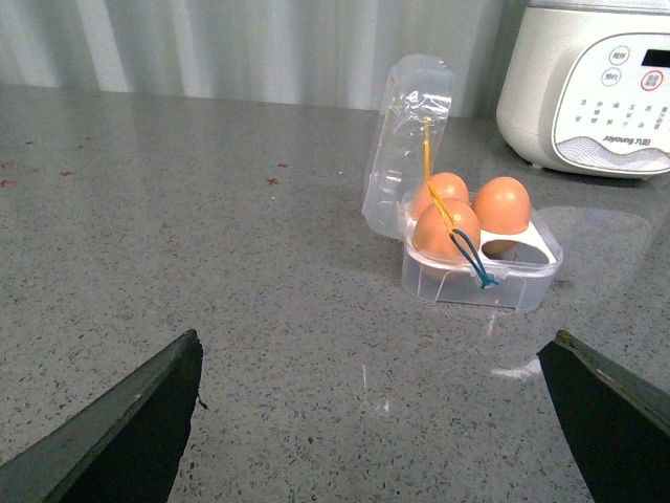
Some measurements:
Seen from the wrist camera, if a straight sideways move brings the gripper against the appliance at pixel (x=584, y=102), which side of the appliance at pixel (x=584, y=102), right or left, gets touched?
left
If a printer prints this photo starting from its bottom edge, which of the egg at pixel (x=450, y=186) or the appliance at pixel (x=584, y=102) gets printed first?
the egg
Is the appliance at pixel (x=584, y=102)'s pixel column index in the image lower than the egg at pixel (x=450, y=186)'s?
no
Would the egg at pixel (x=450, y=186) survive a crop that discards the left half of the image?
yes
